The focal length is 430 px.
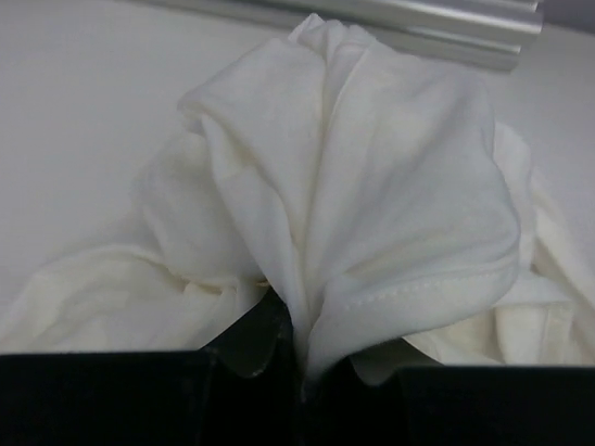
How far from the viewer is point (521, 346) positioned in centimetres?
17.9

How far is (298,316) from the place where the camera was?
99mm

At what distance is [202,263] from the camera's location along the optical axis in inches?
6.34

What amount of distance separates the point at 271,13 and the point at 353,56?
147 mm

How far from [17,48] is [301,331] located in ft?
1.000

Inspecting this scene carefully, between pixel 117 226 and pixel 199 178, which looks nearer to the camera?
pixel 199 178

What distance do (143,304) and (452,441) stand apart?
0.558 ft

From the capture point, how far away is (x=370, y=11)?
260 millimetres

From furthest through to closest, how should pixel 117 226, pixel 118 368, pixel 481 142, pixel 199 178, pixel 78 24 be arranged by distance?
pixel 78 24 > pixel 117 226 > pixel 199 178 > pixel 481 142 > pixel 118 368

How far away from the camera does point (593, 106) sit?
259 mm

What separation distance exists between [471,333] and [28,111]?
29.0 centimetres

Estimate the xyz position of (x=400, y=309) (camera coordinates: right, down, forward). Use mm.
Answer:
(21, 18, 85)

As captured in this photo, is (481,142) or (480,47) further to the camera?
(480,47)

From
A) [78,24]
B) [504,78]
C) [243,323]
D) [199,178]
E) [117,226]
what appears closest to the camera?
[243,323]

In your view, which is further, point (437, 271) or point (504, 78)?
point (504, 78)

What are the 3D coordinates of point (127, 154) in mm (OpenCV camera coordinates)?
(-104, -42, 263)

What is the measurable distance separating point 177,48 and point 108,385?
0.286 meters

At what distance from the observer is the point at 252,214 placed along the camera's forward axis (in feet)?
0.409

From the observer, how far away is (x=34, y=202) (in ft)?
0.844

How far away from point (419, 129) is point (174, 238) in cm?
10.0

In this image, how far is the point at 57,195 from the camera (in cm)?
25.8

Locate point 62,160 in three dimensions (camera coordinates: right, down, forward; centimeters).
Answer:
(-14.5, -3.9, 26.4)

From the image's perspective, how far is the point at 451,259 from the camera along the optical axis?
0.100 meters
